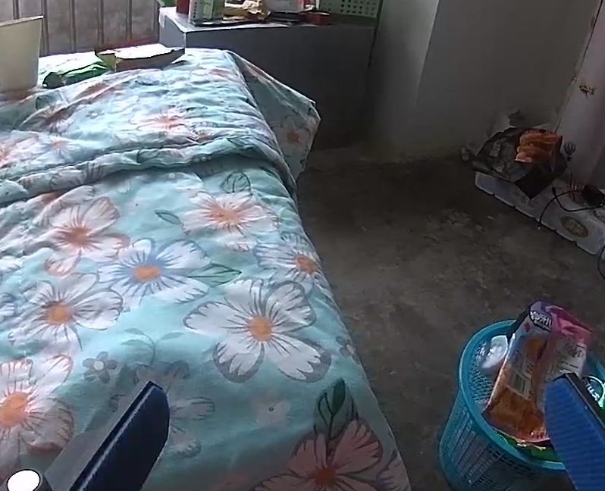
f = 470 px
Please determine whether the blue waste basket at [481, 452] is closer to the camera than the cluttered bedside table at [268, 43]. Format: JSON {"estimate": true}
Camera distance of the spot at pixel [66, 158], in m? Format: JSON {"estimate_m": 0.353}
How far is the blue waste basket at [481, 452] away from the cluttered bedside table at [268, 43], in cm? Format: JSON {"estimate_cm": 106.5}
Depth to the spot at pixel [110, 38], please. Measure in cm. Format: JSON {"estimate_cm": 215.9}
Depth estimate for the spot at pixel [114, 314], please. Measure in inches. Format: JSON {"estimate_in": 9.6}
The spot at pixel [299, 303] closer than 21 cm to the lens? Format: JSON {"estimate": false}
